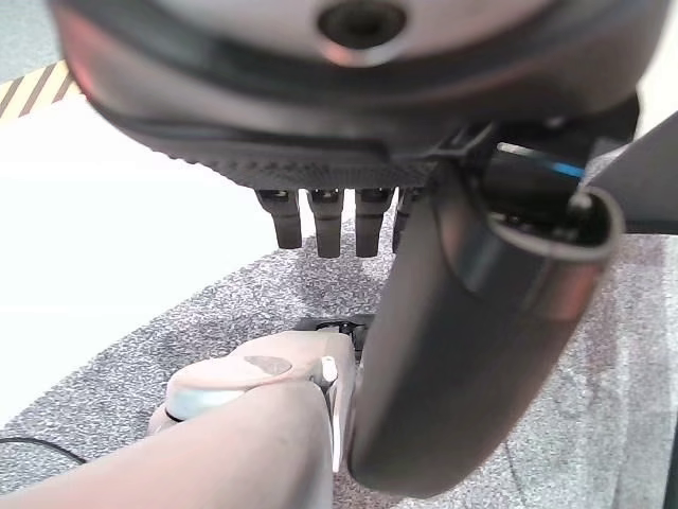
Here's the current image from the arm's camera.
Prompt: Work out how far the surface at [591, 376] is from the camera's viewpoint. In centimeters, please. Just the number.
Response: 50.7

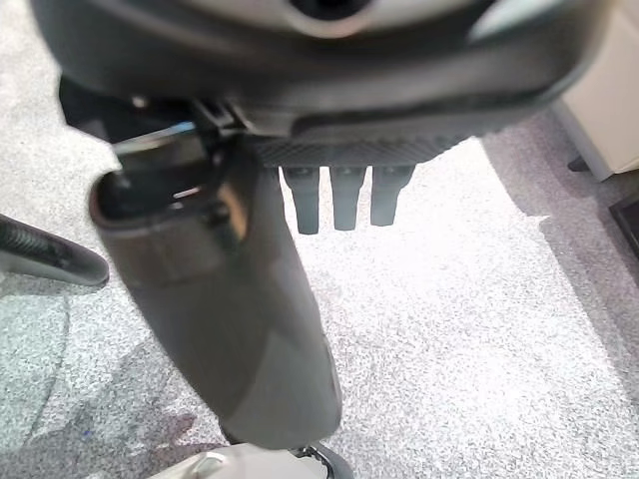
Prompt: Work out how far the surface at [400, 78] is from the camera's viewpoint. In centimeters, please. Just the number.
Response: 4.8

